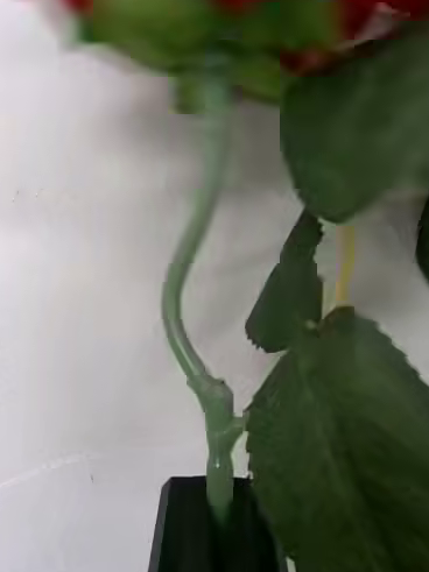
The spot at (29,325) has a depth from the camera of 13.9 cm.
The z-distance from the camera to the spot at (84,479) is 13.4 cm.
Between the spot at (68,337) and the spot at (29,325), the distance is 1.2 cm.
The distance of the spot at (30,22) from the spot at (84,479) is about 14.9 cm.
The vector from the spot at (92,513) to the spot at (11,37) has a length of 15.4 cm.
